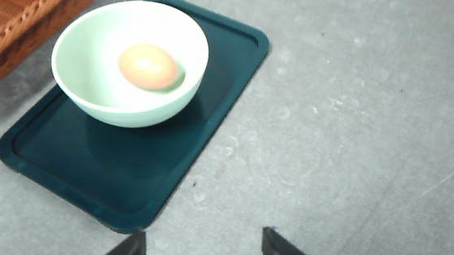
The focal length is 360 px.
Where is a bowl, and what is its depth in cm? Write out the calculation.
Location: (88, 48)
Opposite edges: (58, 37), (199, 84)
Apparent size = √((199 - 58)² + (84 - 37)²) = 149 px
Actual size ≈ 13.2 cm
Distance = focal length · actual size / apparent size = 360 · 13.2 / 149 = 31.9 cm
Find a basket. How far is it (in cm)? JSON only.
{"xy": [20, 18], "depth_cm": 34.4}
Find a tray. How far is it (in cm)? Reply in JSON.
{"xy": [119, 173], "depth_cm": 32.5}
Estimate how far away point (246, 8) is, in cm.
44.5
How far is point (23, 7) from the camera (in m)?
0.433
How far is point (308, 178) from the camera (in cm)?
32.8
